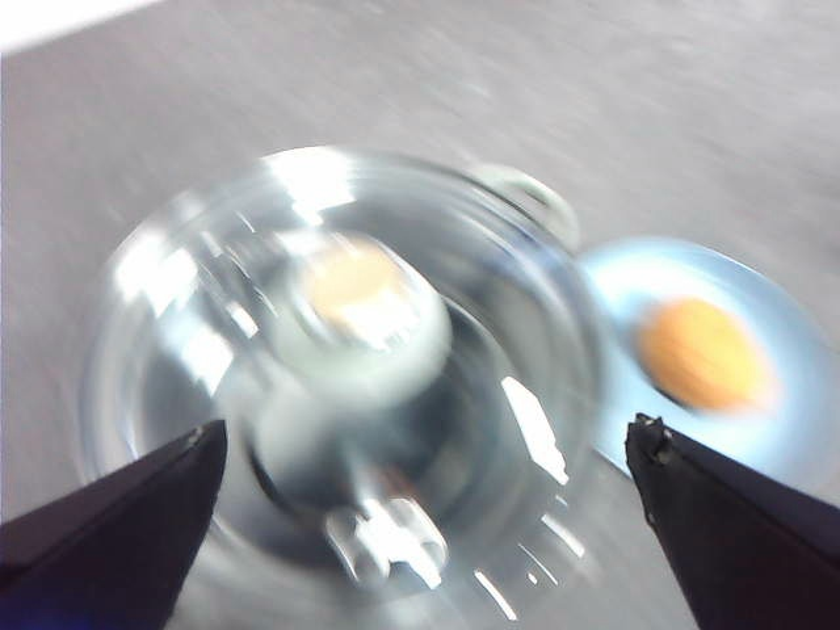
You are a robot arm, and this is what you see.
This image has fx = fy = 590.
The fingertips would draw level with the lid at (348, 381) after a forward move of 10.4 centimetres.
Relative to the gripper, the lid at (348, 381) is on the left.
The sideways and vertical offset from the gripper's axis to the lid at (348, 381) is 3.3 centimetres left and 3.9 centimetres down.
